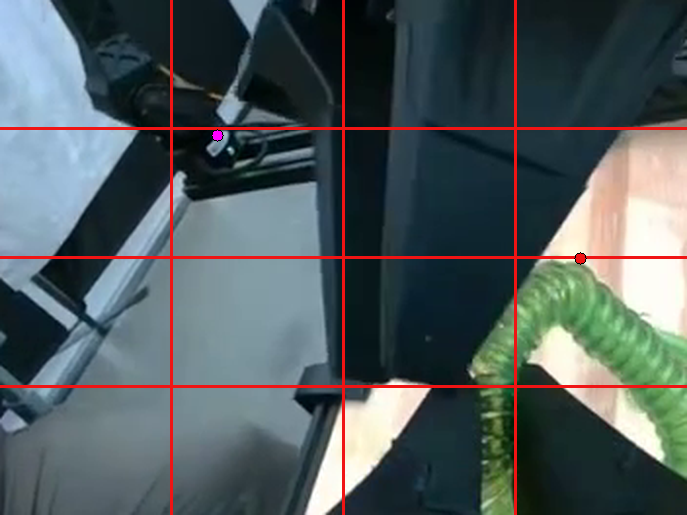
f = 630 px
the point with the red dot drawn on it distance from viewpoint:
41.7cm
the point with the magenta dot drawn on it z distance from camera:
68.9cm
